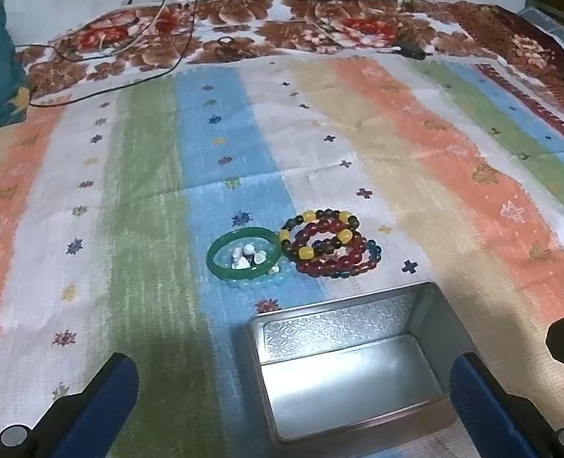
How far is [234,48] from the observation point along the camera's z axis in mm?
793

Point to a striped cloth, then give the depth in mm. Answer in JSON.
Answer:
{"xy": [155, 227], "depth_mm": 398}

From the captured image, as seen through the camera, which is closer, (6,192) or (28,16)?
(6,192)

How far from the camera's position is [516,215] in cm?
42.0

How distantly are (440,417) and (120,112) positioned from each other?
24.40 inches

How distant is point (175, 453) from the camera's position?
225 millimetres

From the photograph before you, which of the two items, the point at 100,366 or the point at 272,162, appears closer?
the point at 100,366

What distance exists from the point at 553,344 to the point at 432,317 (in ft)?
0.524

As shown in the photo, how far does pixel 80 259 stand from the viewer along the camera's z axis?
14.15 inches

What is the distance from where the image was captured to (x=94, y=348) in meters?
0.285

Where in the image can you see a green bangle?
(243, 260)

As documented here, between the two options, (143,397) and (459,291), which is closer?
(143,397)

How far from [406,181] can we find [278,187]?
0.156 m

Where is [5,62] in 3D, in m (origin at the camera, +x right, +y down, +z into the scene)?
(-0.651, -0.400, 0.672)

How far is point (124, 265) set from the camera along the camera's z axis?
1.166 feet

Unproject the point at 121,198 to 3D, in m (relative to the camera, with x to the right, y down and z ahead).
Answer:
(-0.192, -0.038, 0.431)

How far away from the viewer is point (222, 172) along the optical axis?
1.538 feet

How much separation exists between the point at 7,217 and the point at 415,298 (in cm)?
47.8

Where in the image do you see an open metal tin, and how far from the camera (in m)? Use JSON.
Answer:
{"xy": [348, 376], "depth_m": 0.275}

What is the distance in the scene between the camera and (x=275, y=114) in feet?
1.874
